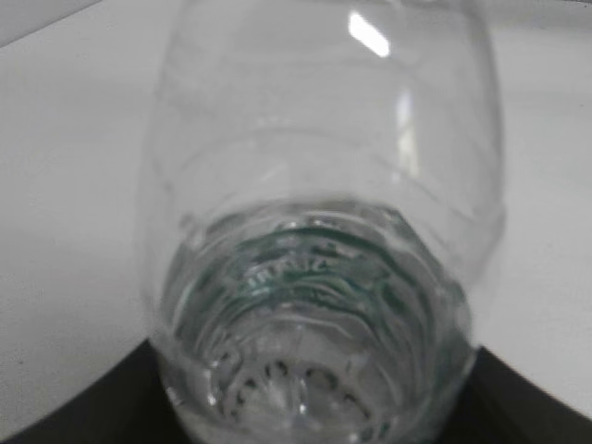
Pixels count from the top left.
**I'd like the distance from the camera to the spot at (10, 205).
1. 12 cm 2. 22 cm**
2

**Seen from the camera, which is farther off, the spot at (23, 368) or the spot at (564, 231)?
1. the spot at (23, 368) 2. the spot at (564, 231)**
2

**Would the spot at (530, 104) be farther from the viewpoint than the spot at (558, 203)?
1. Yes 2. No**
1

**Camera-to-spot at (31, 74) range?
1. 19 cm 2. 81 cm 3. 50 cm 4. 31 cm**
4

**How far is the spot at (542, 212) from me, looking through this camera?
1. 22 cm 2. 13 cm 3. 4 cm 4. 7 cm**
1

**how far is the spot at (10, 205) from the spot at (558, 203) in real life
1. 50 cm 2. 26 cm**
2

